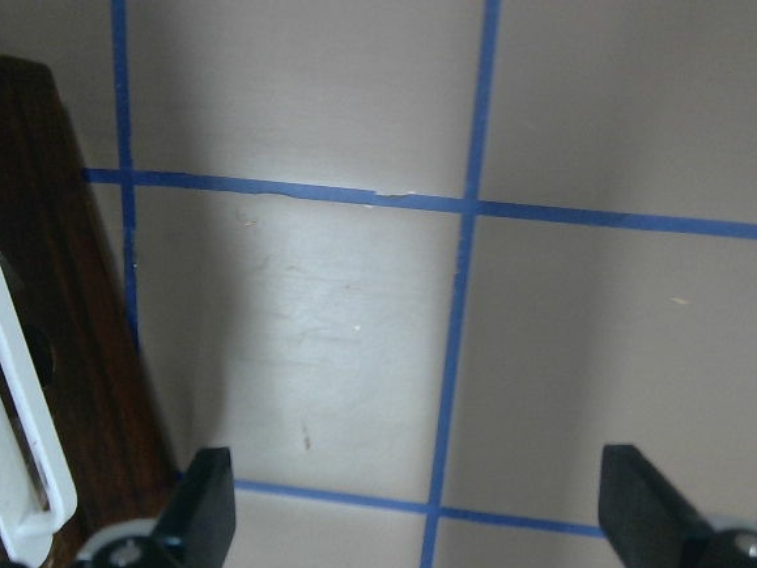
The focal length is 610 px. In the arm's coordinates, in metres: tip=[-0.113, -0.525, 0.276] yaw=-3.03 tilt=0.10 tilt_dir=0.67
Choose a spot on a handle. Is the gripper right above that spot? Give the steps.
Handle: pixel (28, 526)
Going straight down, the gripper lands at: (429, 268)
Offset right in the picture ≈ -0.201 m
Offset up in the picture ≈ -0.103 m
Picture right, in the arm's axes = (cos(yaw), sin(yaw)) = (cos(-3.03), sin(-3.03)) = (-0.994, -0.111)
Picture up, in the arm's axes = (-sin(yaw), cos(yaw)) = (0.111, -0.994)
Move = offset right · picture right + offset up · picture up = -0.201 · (-0.994, -0.111) + (-0.103) · (0.111, -0.994) = (0.188, 0.125) m
Goal = tip + move = (-0.113, -0.525) + (0.188, 0.125) = (0.075, -0.400) m
Distance to move = √(0.188² + 0.125²) = 0.226 m
Lined up (within 0.02 m)? 0.226 ≥ 0.02, so no
